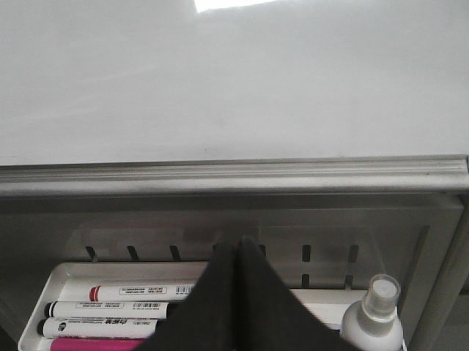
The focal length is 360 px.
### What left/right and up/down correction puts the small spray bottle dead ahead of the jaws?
0.097 m right, 0.120 m down.

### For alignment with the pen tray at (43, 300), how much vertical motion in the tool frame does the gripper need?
0.155 m down.

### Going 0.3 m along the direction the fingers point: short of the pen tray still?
Nope.

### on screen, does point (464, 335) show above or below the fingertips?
Below.

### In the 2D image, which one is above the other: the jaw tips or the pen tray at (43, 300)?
The jaw tips.

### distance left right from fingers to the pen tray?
0.173 m left.

